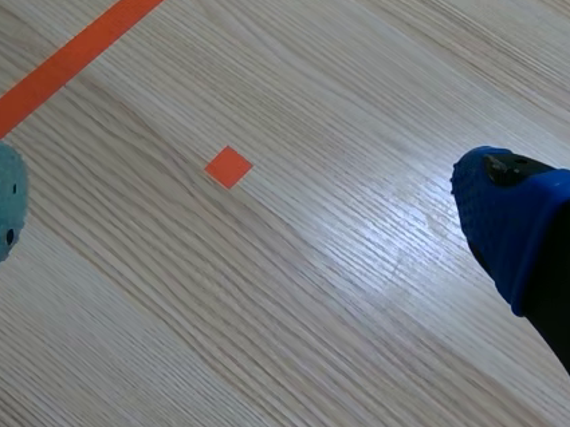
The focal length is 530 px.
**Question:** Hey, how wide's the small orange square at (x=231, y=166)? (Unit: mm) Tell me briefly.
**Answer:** Measured across, the small orange square at (x=231, y=166) comes to 19 mm.

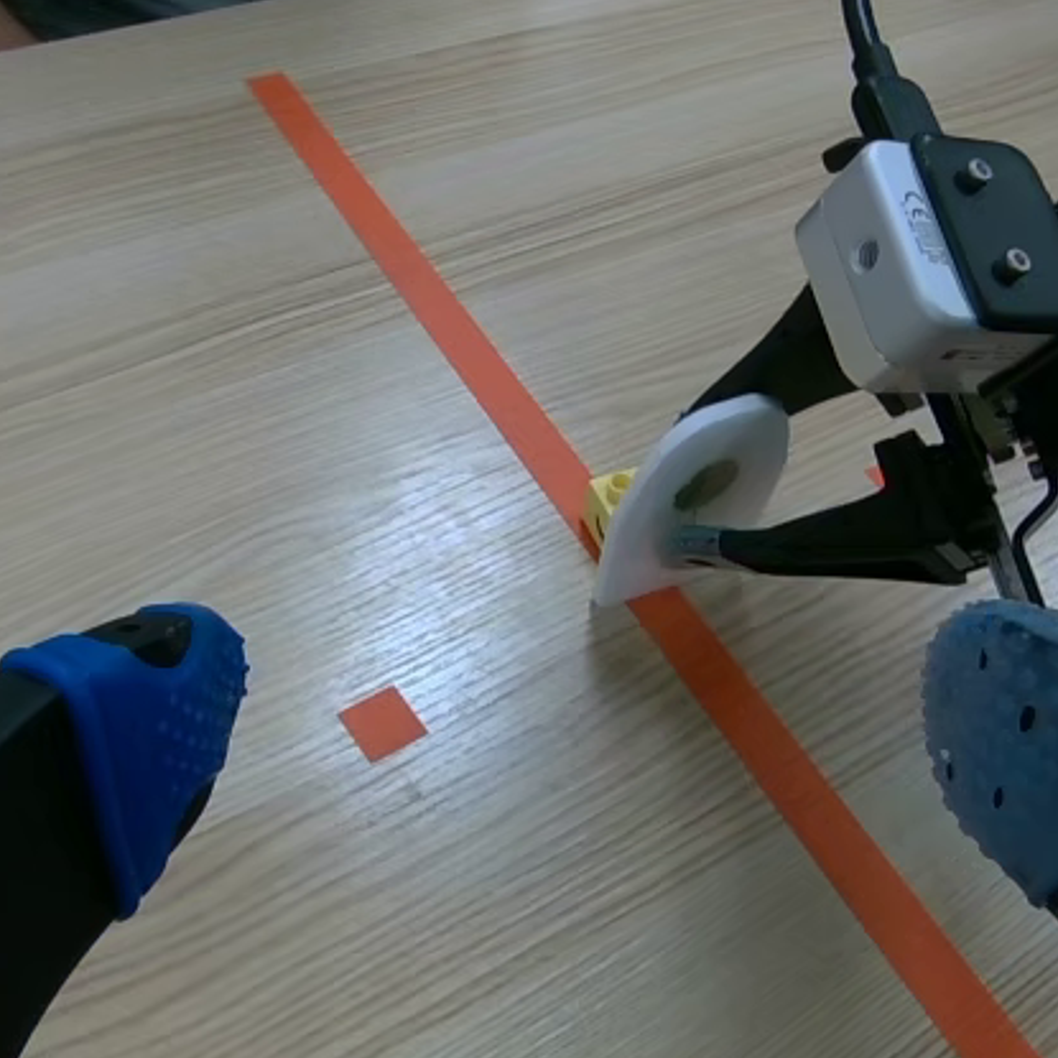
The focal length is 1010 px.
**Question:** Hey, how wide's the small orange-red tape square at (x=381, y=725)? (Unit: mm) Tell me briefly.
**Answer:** Measured across, the small orange-red tape square at (x=381, y=725) comes to 19 mm.

